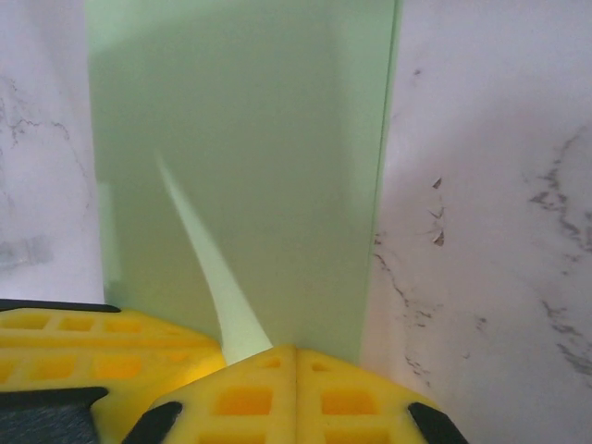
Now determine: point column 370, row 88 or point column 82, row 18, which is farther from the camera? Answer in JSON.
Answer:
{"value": "point column 82, row 18"}
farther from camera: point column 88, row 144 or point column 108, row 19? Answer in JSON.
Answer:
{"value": "point column 88, row 144"}
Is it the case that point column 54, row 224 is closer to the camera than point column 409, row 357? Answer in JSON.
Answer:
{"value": false}
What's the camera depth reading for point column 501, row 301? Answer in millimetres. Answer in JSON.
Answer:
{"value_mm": 62}
